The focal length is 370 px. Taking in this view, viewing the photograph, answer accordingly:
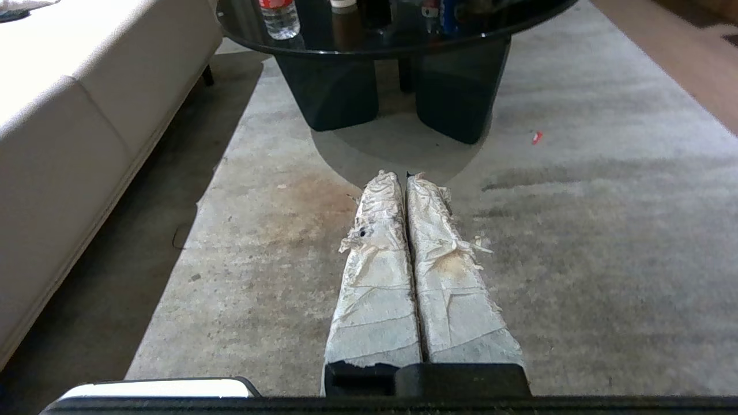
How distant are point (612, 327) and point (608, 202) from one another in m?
0.339

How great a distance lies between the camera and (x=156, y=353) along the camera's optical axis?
2.539 feet

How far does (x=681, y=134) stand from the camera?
104.1 centimetres

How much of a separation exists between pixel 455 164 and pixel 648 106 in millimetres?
665

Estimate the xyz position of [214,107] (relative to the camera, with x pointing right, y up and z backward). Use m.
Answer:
(-0.605, 0.394, -1.443)

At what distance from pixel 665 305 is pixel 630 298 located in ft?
0.194

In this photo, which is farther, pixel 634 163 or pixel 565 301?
pixel 634 163

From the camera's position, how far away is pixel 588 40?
4.853ft

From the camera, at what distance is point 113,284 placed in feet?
2.986

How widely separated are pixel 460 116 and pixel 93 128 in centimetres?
92.5

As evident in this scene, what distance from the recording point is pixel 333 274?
33.68 inches

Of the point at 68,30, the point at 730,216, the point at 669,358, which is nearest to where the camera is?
the point at 669,358

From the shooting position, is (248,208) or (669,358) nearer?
(669,358)

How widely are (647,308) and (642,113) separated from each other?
0.695m

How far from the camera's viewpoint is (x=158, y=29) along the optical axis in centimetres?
109.8

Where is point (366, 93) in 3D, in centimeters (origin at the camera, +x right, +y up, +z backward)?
(-0.7, 36.1, -116.5)

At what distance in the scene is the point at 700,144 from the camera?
1004mm

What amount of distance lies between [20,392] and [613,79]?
183.1 cm

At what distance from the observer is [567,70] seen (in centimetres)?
133.8

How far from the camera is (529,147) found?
42.28 inches

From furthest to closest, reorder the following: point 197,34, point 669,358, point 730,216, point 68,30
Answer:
point 197,34
point 68,30
point 730,216
point 669,358

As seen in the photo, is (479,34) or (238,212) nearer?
(479,34)

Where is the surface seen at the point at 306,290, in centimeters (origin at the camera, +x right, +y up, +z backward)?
(-14.1, -18.4, -83.5)
